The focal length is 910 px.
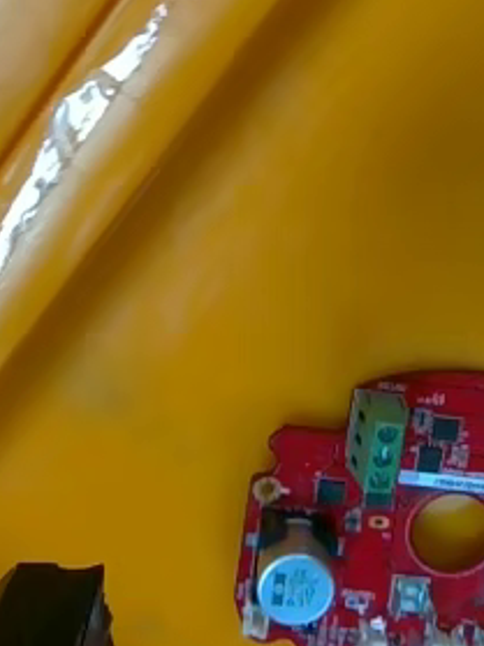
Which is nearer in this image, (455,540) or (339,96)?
(339,96)

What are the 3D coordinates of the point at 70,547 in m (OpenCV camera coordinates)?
(-0.039, 0.051, 0.227)

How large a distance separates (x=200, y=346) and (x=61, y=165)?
89 millimetres

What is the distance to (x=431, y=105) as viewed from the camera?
17.2 cm

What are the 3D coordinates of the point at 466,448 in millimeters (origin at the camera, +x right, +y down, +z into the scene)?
(49, 27, 201)

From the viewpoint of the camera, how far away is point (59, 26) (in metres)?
0.107

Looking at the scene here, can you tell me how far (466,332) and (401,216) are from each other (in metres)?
0.030

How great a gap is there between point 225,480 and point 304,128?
8.4 cm

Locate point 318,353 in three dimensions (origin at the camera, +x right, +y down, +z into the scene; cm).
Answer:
(1.7, 0.6, 19.8)

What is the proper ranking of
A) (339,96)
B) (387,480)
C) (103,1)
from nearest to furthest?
(103,1), (339,96), (387,480)

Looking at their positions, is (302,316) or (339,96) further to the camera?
(302,316)

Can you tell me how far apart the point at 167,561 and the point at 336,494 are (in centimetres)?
4.7

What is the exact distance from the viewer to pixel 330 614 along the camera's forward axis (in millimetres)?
215

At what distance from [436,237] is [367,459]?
0.155ft

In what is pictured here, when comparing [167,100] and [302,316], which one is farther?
[302,316]

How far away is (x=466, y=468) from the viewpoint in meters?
0.203

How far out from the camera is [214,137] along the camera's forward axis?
178 mm

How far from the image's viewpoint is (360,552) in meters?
0.209

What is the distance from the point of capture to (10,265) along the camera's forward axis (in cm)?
12.2

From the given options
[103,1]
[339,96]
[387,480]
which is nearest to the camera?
[103,1]

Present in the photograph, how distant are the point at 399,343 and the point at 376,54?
0.206 feet

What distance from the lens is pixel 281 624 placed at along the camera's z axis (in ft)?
0.704

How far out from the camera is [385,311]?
0.193m
